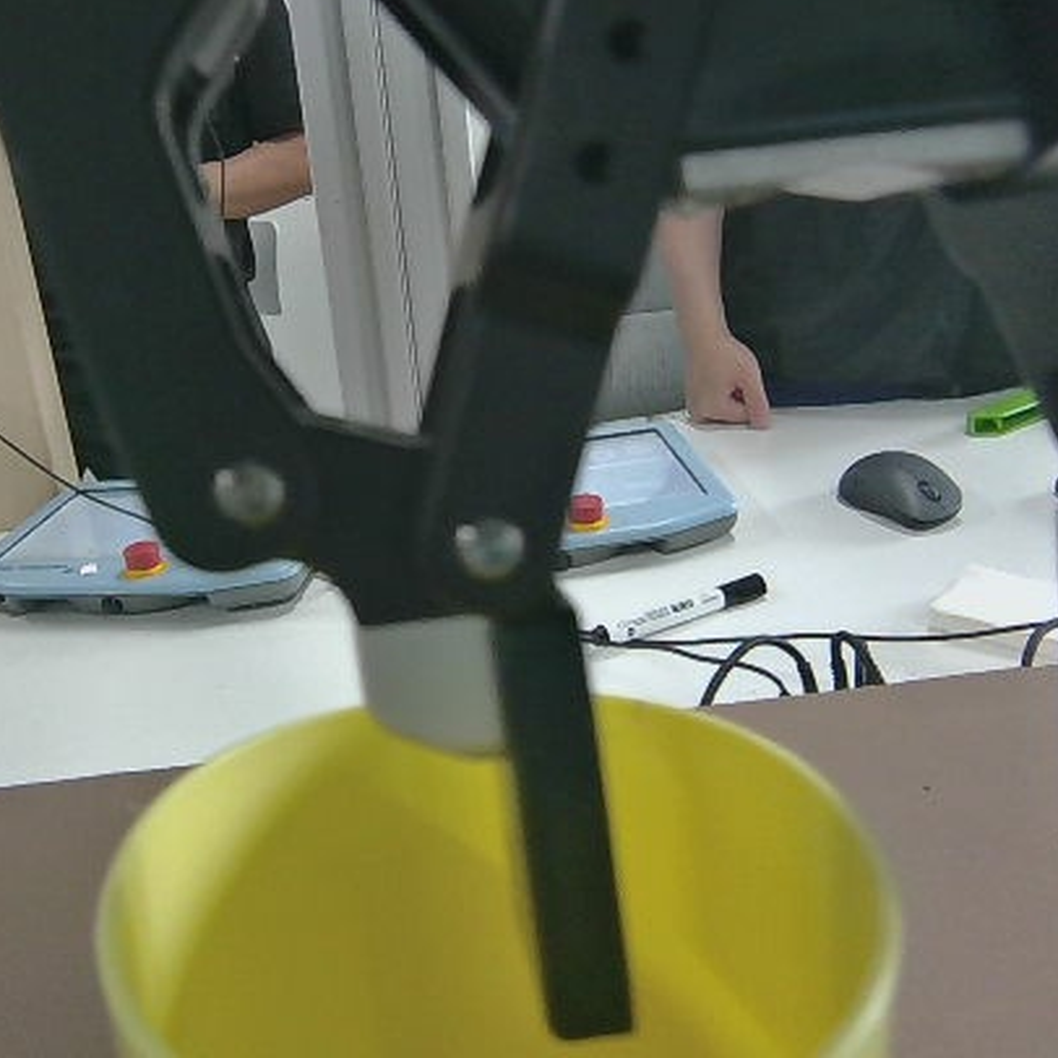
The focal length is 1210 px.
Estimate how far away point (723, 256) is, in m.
1.238
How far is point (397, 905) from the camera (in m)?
0.145
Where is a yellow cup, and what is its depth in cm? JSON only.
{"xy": [316, 895], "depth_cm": 14.2}
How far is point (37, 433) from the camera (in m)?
1.156
